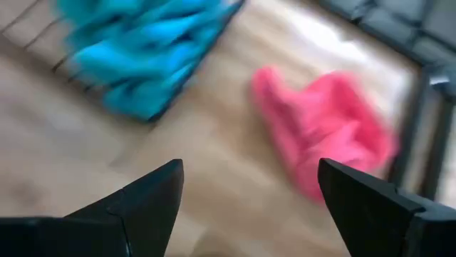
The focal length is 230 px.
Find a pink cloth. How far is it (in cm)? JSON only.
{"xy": [323, 122], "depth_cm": 33.0}
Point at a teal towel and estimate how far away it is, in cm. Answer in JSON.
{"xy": [140, 40], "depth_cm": 25.7}
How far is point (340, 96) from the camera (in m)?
0.332
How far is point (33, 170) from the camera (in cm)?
28.2
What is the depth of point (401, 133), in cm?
37.4
